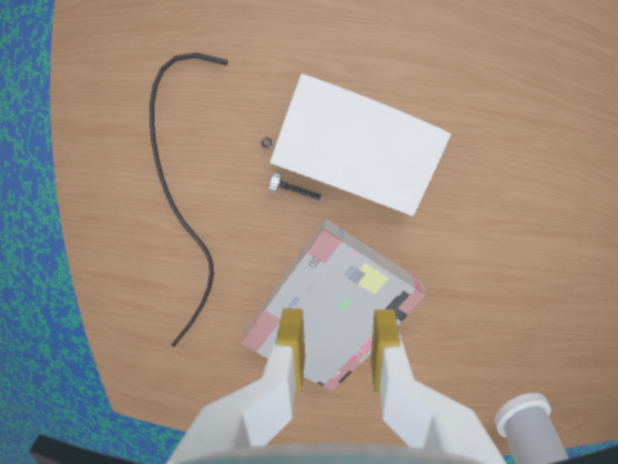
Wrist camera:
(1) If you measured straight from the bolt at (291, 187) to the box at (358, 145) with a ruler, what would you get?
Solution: about 7.8 centimetres
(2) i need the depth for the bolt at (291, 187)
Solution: about 36.2 centimetres
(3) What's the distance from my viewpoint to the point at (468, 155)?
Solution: about 34.3 centimetres
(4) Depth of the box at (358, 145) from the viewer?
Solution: about 32.4 centimetres
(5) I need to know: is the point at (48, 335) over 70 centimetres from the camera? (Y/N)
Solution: Y
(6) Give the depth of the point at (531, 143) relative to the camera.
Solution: about 33.0 centimetres
